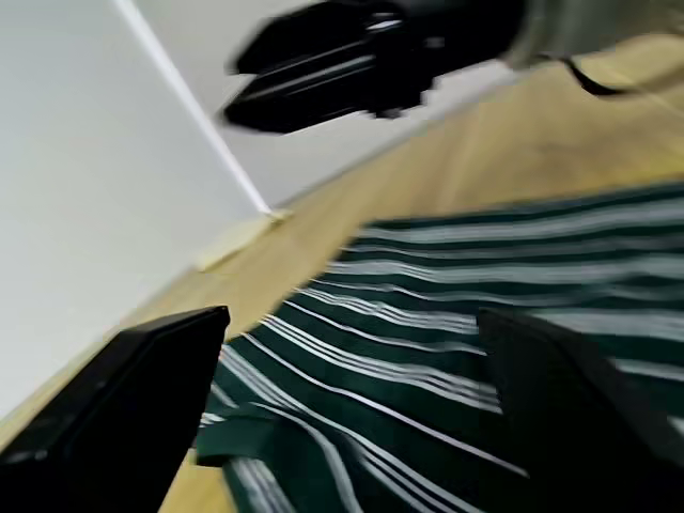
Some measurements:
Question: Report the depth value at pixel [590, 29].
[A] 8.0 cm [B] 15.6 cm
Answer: B

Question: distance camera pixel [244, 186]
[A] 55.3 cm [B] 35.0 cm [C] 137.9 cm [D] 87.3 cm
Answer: D

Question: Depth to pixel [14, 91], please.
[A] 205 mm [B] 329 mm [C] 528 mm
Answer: C

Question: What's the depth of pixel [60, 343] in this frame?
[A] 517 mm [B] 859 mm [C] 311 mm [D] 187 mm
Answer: A

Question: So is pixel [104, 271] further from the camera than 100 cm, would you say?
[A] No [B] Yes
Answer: A

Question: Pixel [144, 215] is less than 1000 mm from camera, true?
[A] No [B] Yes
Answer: B

